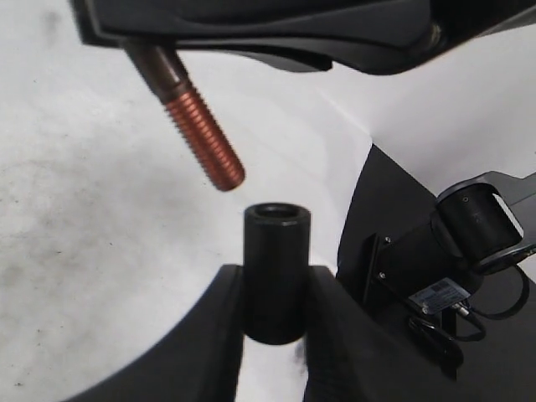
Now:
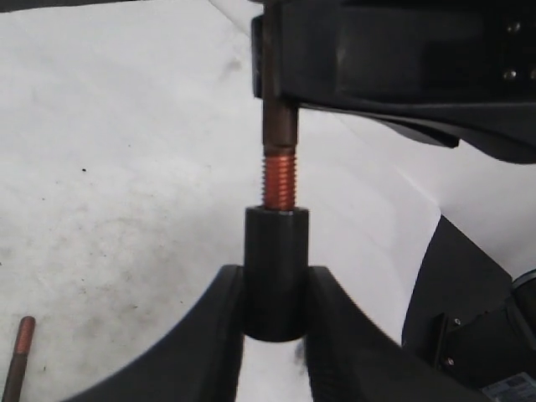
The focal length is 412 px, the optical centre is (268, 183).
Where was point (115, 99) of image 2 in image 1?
[11, 28]
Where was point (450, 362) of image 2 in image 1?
[382, 275]
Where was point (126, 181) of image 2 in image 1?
[33, 120]
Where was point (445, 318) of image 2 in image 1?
[377, 238]
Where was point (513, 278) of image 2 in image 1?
[437, 194]
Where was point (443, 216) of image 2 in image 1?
[374, 145]
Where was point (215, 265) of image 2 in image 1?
[146, 204]
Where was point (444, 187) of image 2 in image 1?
[374, 116]
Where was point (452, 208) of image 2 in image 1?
[382, 136]
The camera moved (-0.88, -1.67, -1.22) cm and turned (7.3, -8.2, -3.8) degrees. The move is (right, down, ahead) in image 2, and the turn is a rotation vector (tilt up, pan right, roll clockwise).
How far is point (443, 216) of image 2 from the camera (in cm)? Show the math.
Match in image 1: (374, 145)
Lens distortion: small
With the camera's turn undone = (374, 145) rotated by (-7.3, 8.2, 3.8) degrees = (440, 207)
Parallax in y = 207 - 216 = -9 px, too small to triangulate
Depth: about 74.5 cm
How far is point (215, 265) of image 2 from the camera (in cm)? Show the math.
Match in image 1: (146, 204)
Lens distortion: small
With the camera's turn undone = (146, 204) rotated by (-7.3, 8.2, 3.8) degrees = (204, 250)
Parallax in y = 250 - 265 = -15 px
Pixels from centre = 250 - 183 = 67 px
Depth = (focal length * move down - pixels from centre * move ahead) / parallax = (412 * (-1.67) - 67 * (-1.22)) / (-15) = (-688.04 - (-81.74)) / (-15) = -606.3 / (-15) = 40.4 cm
